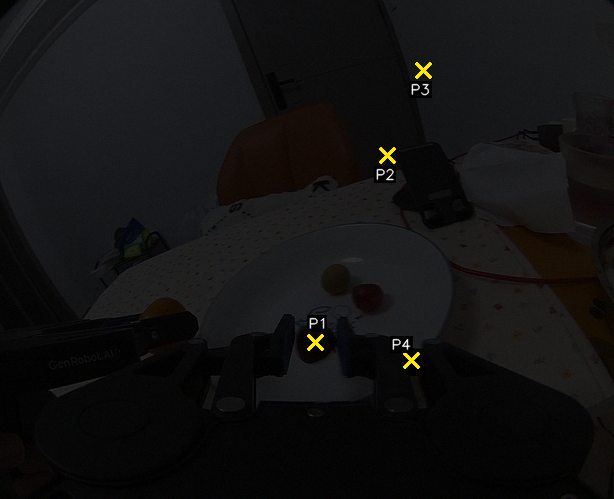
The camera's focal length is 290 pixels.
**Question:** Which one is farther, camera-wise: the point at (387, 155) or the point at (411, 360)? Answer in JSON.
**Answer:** {"value": "point at (387, 155)"}

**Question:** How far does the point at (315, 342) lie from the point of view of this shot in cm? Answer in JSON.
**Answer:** {"value_cm": 12.5}

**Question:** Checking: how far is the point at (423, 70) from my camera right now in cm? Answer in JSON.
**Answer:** {"value_cm": 119.3}

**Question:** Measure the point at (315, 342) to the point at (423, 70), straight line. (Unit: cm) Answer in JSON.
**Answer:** {"value_cm": 156.5}

